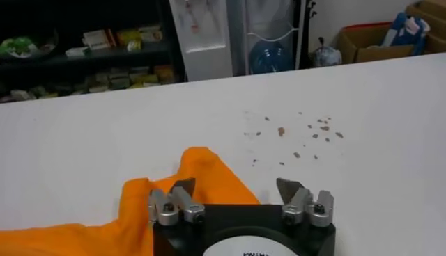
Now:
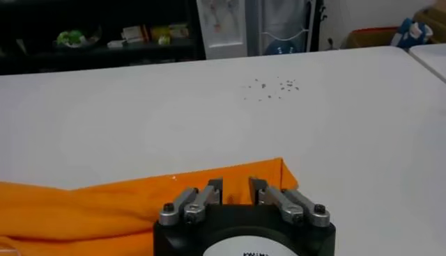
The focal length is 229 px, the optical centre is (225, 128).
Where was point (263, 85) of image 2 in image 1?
[282, 133]
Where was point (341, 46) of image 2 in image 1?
[332, 44]
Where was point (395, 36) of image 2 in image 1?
[389, 32]
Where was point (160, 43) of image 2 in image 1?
[130, 50]
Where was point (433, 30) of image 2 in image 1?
[430, 25]
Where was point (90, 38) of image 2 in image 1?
[43, 46]
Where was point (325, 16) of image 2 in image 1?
[314, 12]
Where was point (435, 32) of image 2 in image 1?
[432, 27]
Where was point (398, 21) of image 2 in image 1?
[391, 15]
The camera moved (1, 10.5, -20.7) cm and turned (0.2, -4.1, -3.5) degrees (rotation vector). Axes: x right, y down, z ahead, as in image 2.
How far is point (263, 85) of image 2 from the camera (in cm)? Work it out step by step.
In image 1: (282, 133)
Lens distortion: small
With the camera's turn undone = (282, 133) rotated by (-0.2, 4.1, 3.5) degrees = (299, 138)
Shift in y = 138 - 85 = 53 px
Pixels from centre = 138 - 128 = 10 px
Depth = (focal length * move down - pixels from centre * move ahead) / shift = (229 * 10.5 - 10 * (-20.7)) / 53 = (2404.5 - (-207)) / 53 = 2611.5 / 53 = 49.3 cm
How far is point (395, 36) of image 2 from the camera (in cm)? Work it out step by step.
In image 1: (389, 32)
Lens distortion: small
With the camera's turn undone = (389, 32) rotated by (-0.2, 4.1, 3.5) degrees = (421, 39)
Shift in x = 421 - 395 = 26 px
Pixels from centre = 421 - 225 = 196 px
Depth = (focal length * move right - pixels from centre * move ahead) / shift = (229 * 1 - 196 * (-20.7)) / 26 = (229 - (-4057.2)) / 26 = 4286.2 / 26 = 164.9 cm
